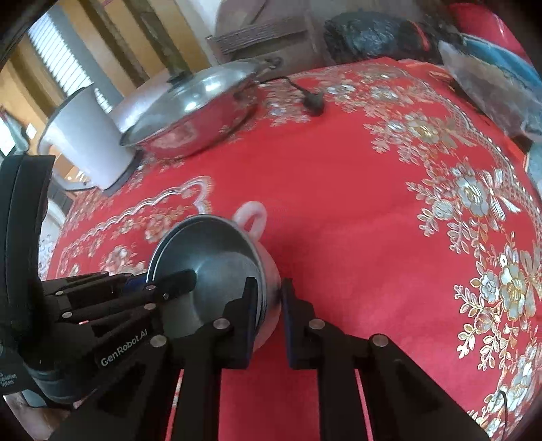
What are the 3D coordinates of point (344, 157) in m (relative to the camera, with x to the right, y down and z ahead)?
(0.081, -0.078, 0.206)

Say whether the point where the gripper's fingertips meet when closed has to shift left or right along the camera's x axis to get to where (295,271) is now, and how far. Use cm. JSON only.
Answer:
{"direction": "right", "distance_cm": 1.9}

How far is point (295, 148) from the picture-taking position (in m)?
0.236

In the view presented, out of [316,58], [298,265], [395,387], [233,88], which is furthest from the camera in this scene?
[316,58]

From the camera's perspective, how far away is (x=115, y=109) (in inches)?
25.78

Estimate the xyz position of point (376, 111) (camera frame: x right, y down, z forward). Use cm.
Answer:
(14.9, -16.6, 23.0)

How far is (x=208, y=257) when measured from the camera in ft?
0.543

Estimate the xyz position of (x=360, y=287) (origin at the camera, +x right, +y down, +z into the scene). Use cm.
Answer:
(6.7, 4.2, 14.0)

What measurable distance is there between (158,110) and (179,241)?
1.165 feet

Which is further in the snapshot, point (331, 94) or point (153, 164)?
point (153, 164)

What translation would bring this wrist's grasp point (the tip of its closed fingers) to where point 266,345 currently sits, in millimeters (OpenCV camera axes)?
(-4, 50, 11)

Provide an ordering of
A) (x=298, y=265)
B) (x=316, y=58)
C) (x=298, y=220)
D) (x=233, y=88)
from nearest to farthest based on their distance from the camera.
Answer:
(x=298, y=265), (x=298, y=220), (x=233, y=88), (x=316, y=58)

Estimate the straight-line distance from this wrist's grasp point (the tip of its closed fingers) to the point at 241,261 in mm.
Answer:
39

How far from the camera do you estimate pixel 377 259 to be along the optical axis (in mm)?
146

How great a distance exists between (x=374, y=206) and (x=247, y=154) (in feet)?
0.557

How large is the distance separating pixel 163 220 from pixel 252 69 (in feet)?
0.850

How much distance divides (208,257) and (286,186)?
0.344 ft

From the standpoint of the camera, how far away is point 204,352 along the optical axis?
0.061 meters

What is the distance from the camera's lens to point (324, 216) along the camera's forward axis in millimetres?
180

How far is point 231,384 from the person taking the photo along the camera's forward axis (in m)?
0.130

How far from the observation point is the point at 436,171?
160 millimetres

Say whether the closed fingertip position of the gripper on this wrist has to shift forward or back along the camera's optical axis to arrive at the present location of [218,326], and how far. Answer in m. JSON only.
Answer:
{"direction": "back", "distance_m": 0.054}

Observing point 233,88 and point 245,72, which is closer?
point 233,88

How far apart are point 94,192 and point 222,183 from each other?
1.684 feet

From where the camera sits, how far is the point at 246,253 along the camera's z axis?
155mm

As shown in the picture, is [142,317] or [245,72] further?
[245,72]

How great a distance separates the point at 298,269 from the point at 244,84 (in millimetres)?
246
